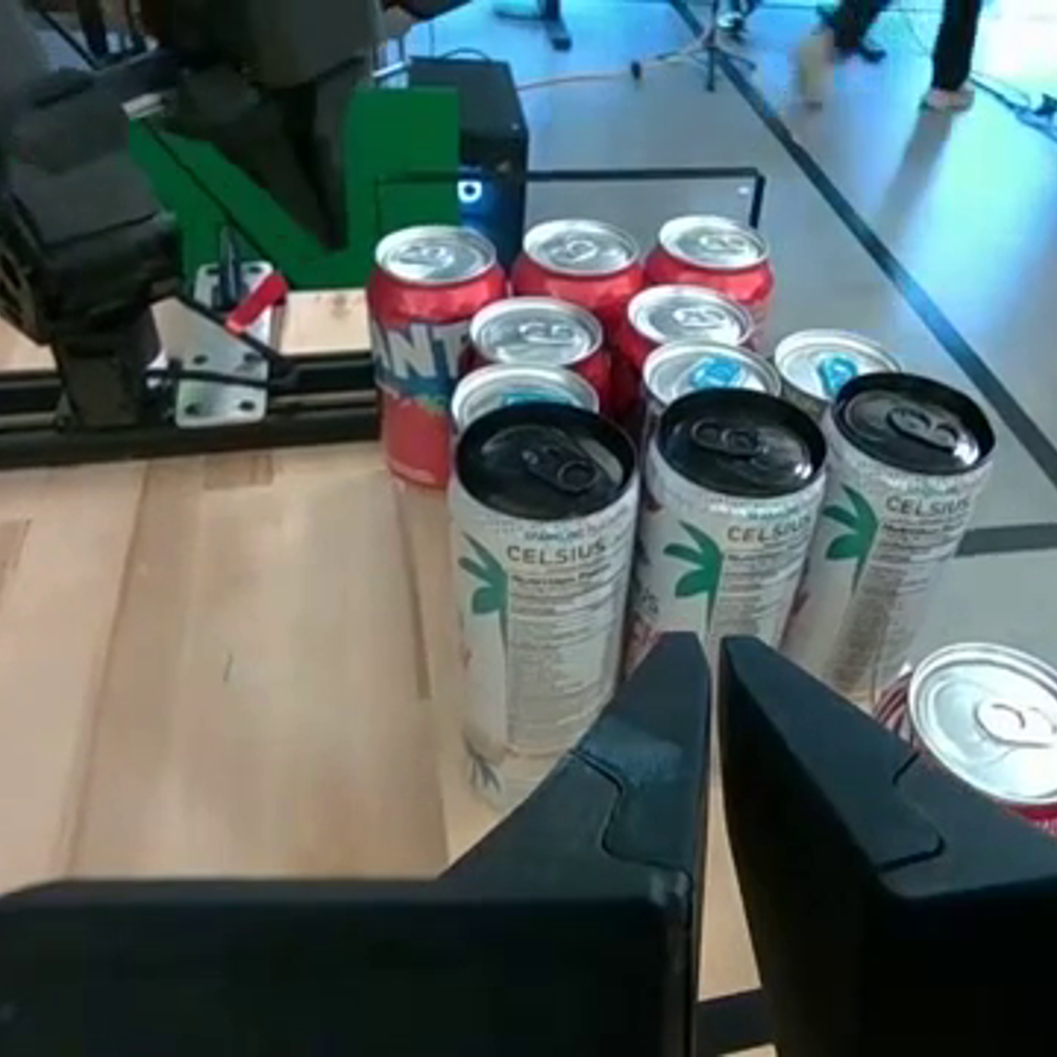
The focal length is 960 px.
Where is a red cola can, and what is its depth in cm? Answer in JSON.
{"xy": [576, 265], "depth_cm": 44.0}
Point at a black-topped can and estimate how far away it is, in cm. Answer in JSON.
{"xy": [735, 456], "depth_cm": 29.3}
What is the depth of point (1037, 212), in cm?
304.6
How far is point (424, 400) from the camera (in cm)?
45.5
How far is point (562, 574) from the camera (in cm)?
26.7
